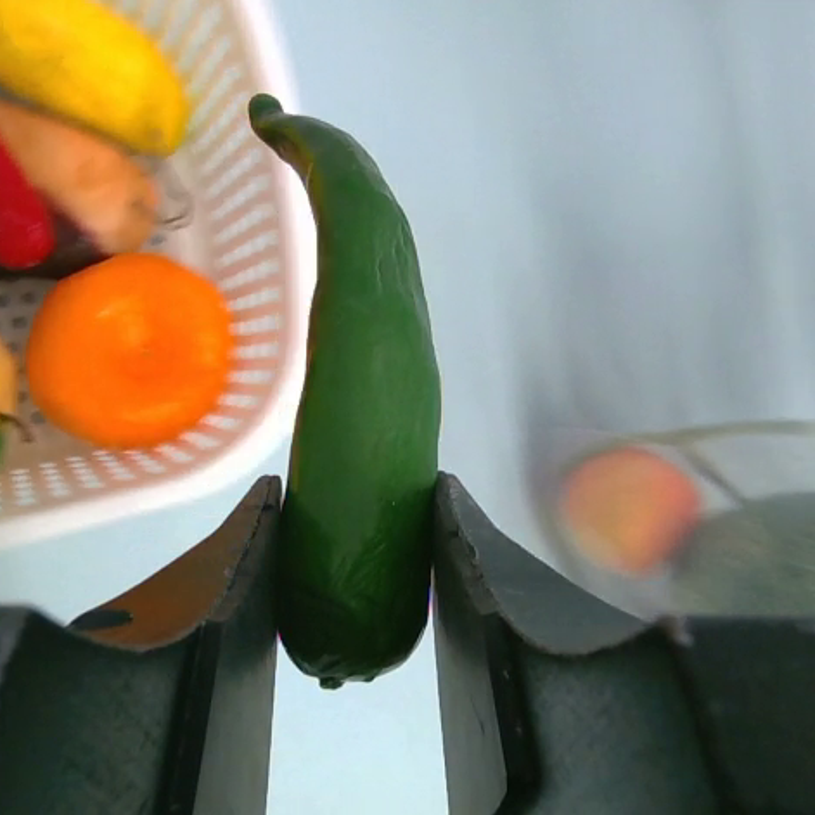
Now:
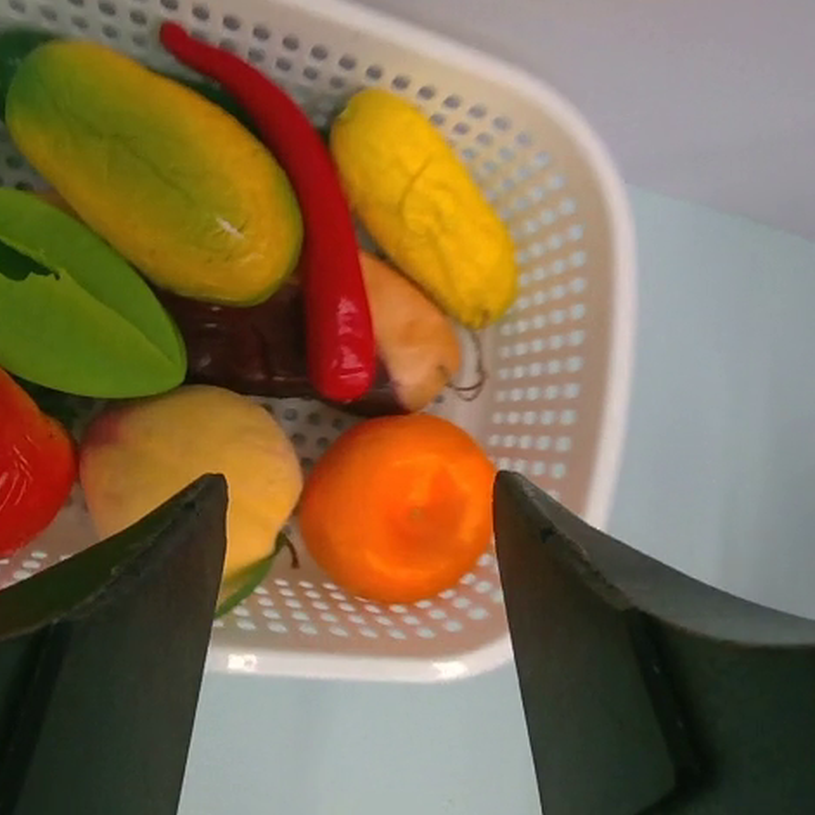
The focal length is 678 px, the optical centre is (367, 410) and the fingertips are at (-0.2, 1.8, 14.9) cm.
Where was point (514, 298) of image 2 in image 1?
[190, 109]
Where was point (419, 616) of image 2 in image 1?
[183, 447]
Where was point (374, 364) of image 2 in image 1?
[49, 218]
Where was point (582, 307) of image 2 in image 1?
[245, 93]
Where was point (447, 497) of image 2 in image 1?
[169, 329]
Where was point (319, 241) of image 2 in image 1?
out of view
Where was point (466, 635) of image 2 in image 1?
[221, 446]
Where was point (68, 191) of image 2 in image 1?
out of view
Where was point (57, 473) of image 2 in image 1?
out of view
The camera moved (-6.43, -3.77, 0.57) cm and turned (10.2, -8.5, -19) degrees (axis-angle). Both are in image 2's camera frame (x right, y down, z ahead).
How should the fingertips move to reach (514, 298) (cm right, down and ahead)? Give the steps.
In image 1: (190, 109)
Lens distortion: small
Without the rotation = (190, 109) rotated by (-10.2, 8.5, 19) degrees = (380, 225)
Parallax in x = 380 - 514 = -134 px
Pixels from centre = 380 - 367 = 13 px
Depth = (focal length * move right - pixels from centre * move ahead) / parallax = (678 * (-6.43) - 13 * 0.57) / (-134) = (-4359.54 - 7.41) / (-134) = -4366.95 / (-134) = 32.6 cm
Right of the camera = (x - centre x) * depth / focal length = (514 - 367) * 32.6 / 678 = 7.1 cm
Down from the camera = (y - centre y) * depth / focal length = (298 - 410) * 32.6 / 678 = -5.4 cm
From the fingertips = (right, down, depth) - fingertips = (7.1, -5.4, 32.6) - (-0.2, 1.8, 14.9) = (7.3, -7.2, 17.7) cm
Would the fingertips close on that exact spot? no
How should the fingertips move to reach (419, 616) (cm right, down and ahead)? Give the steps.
In image 1: (183, 447)
Lens distortion: small
Without the rotation = (183, 447) rotated by (-10.2, 8.5, 19) degrees = (262, 520)
Parallax in x = 262 - 419 = -157 px
Pixels from centre = 262 - 367 = -105 px
Depth = (focal length * move right - pixels from centre * move ahead) / parallax = (678 * (-6.43) - (-105) * 0.57) / (-157) = (-4359.54 - (-59.85)) / (-157) = -4299.69 / (-157) = 27.4 cm
Right of the camera = (x - centre x) * depth / focal length = (419 - 367) * 27.4 / 678 = 2.1 cm
Down from the camera = (y - centre y) * depth / focal length = (616 - 410) * 27.4 / 678 = 8.3 cm
From the fingertips = (right, down, depth) - fingertips = (2.1, 8.3, 27.4) - (-0.2, 1.8, 14.9) = (2.3, 6.5, 12.5) cm
Would the fingertips close on that exact spot? no
